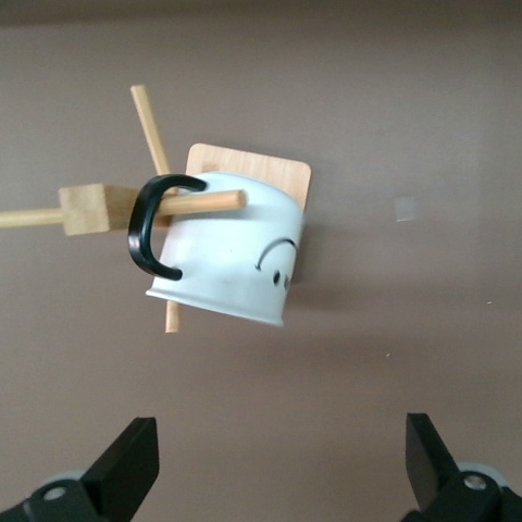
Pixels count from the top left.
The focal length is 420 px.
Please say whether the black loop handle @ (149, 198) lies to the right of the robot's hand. No
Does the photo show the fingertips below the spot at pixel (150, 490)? No.
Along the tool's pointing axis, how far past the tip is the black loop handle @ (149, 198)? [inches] About 2.7 in.
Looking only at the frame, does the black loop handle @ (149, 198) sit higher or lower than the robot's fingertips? Higher.
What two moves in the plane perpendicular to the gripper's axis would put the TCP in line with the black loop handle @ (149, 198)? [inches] Left: 3.0 in and up: 3.6 in.
